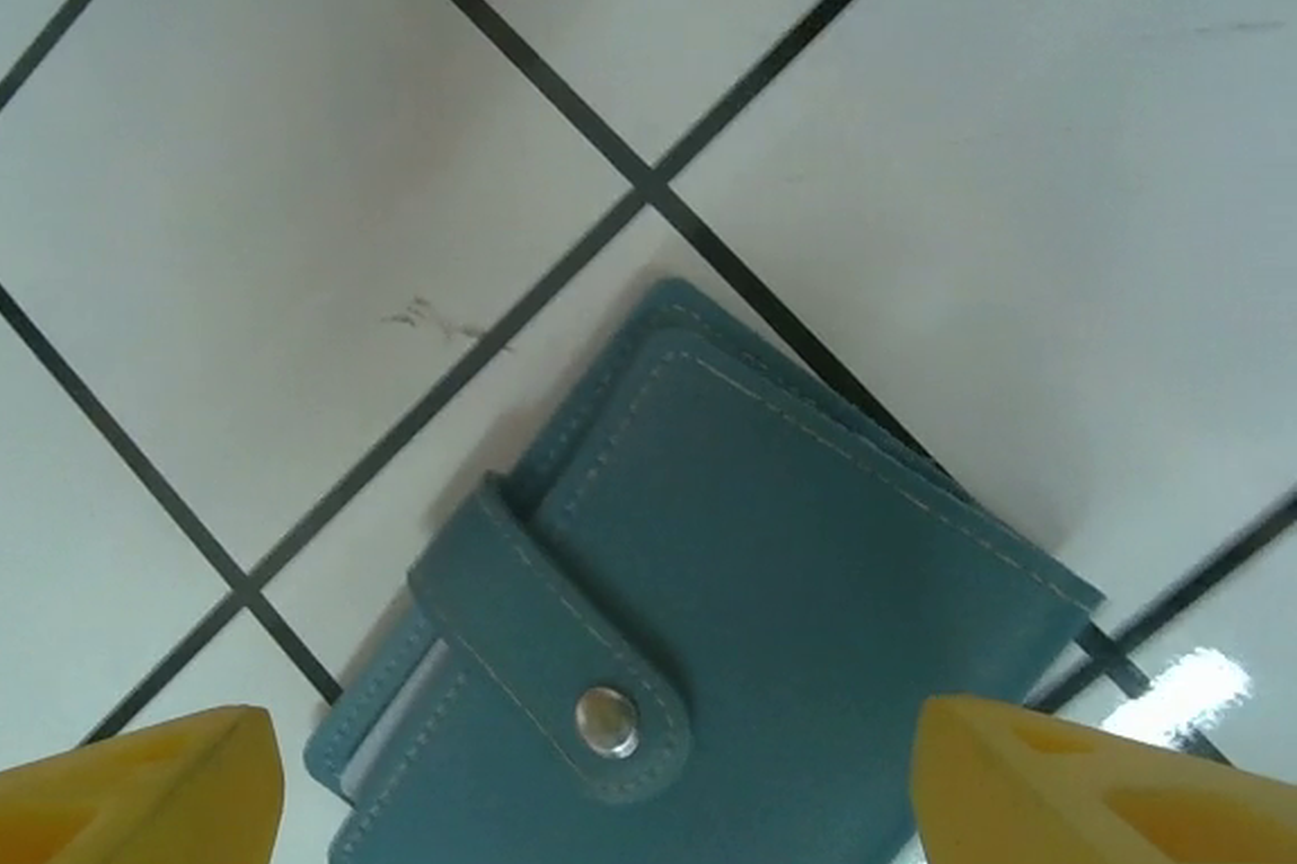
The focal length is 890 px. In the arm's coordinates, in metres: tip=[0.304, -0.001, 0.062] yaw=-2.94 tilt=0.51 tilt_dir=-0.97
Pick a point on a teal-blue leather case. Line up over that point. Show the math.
Teal-blue leather case: at (713, 547)
Spot straight below the gripper: (645, 659)
Error right in the image ≈ 0.009 m
Error up in the image ≈ 0.015 m
Image right, in the arm's axes = (cos(yaw), sin(yaw)) = (cos(-2.94), sin(-2.94)) = (-0.980, -0.200)
Image up, in the arm's axes = (-sin(yaw), cos(yaw)) = (0.200, -0.980)
Move = error right × image right + error up × image up = 0.009 × (-0.980, -0.200) + 0.015 × (0.200, -0.980) = (-0.006, -0.017) m
Goal = tip + move = (0.304, -0.001) + (-0.006, -0.017) = (0.298, -0.018) m
Distance to move = √((-0.006)² + (-0.017)²) = 0.018 m
Already lined up (within 0.02 m)? 0.018 < 0.02, so yes
